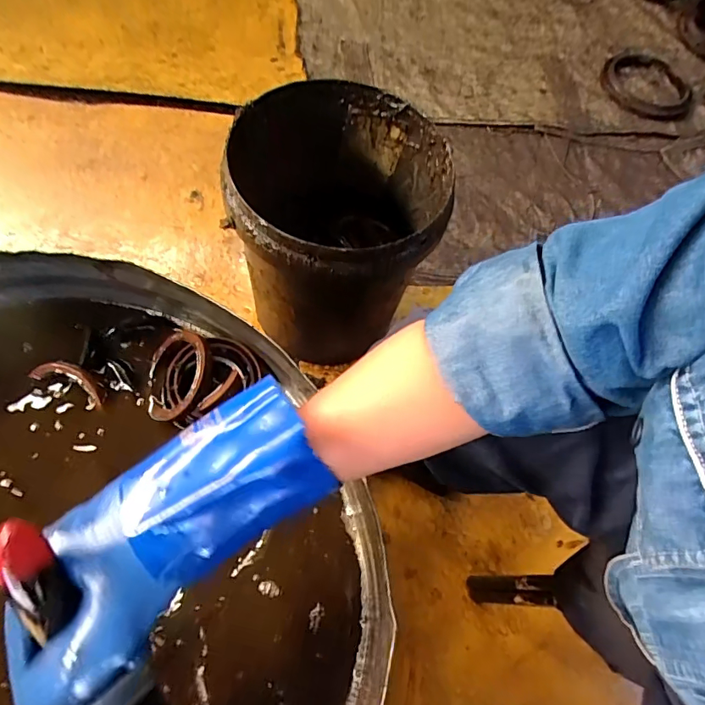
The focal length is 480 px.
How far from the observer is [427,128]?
1.954 ft

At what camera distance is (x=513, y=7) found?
3.173ft

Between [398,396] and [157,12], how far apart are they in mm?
1348

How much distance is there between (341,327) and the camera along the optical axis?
68.2 cm

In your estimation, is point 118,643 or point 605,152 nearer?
point 118,643

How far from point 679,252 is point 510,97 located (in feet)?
2.970

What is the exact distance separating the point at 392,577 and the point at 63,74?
4.059 feet

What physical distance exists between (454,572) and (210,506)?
21.56 inches

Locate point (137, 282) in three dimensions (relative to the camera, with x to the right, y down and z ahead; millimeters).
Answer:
(-205, -67, 456)

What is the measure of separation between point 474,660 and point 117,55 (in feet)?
4.466

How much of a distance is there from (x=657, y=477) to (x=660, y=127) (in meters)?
1.169

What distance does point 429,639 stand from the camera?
659 mm

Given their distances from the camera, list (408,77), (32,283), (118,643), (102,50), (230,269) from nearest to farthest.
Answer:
(118,643), (32,283), (230,269), (408,77), (102,50)

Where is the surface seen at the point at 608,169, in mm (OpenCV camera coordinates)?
(532, -381, 994)

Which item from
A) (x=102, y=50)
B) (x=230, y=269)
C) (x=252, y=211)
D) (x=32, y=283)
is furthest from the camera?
(x=102, y=50)

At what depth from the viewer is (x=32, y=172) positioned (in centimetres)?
96.2

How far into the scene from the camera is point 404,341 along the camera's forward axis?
1.003 ft

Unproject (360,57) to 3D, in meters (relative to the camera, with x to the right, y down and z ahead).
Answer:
(0.016, -0.597, 0.968)

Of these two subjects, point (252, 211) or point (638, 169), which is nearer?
point (252, 211)

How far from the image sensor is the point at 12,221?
89.5 centimetres

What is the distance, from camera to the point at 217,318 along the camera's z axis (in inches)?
17.80

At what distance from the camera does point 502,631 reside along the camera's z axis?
678mm

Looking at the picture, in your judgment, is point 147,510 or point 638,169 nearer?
point 147,510
